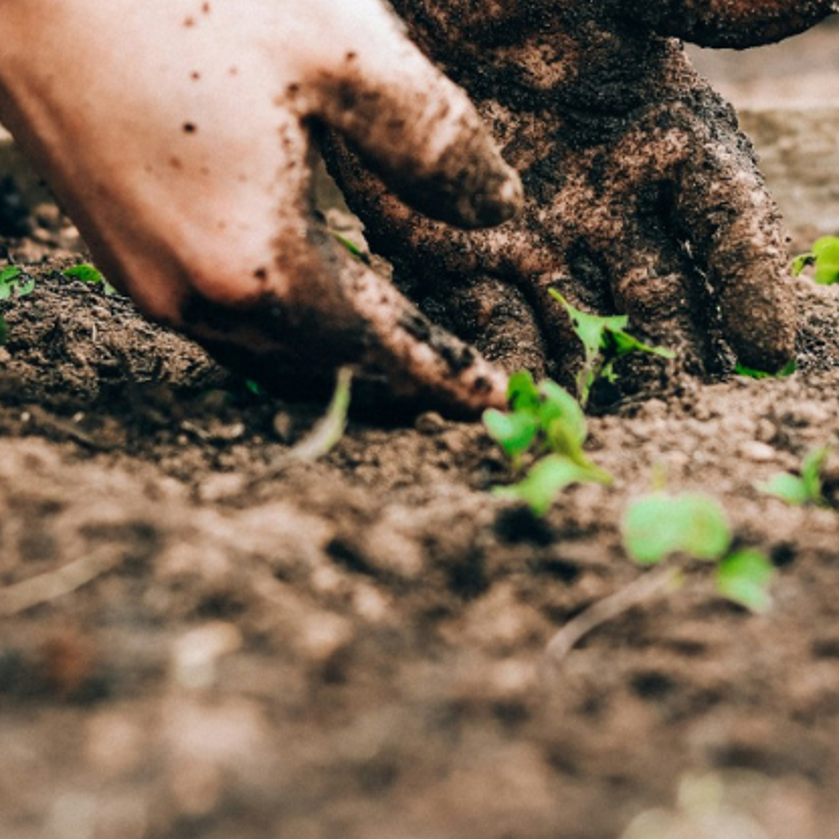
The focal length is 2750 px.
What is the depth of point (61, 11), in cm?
86.1
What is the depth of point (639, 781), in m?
0.69
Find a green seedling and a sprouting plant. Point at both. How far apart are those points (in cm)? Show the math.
Green seedling: at (603, 346), depth ≈ 96.0 cm
Sprouting plant: at (698, 544), depth ≈ 75.9 cm
Gap across the image ≈ 5.7 cm
Depth gap = 96.0 - 75.9 = 20.1 cm
Total distance = √(gap across the image² + depth gap²) = √(5.7² + 20.1²) = 20.9 cm
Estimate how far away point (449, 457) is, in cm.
85.9
